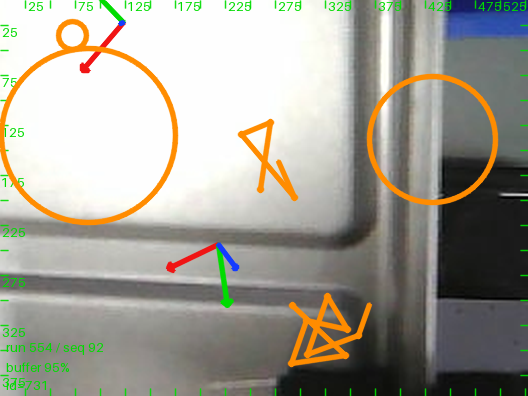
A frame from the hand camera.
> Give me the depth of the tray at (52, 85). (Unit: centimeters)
Approximately 11.5 centimeters.
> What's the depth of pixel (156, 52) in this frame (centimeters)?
Approximately 11.0 centimeters.
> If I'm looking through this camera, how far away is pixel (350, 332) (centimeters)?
Approximately 11.4 centimeters.
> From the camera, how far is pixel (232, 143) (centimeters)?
Approximately 11.1 centimeters.
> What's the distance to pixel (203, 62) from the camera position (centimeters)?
Approximately 10.9 centimeters.
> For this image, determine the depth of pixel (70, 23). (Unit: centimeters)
Approximately 11.2 centimeters.
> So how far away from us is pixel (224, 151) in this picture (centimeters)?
Approximately 11.2 centimeters.
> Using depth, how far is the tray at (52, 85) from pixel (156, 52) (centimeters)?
Approximately 1.3 centimeters.
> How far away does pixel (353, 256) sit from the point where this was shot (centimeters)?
Approximately 11.2 centimeters.
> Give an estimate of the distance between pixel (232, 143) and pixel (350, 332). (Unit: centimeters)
Approximately 2.5 centimeters.
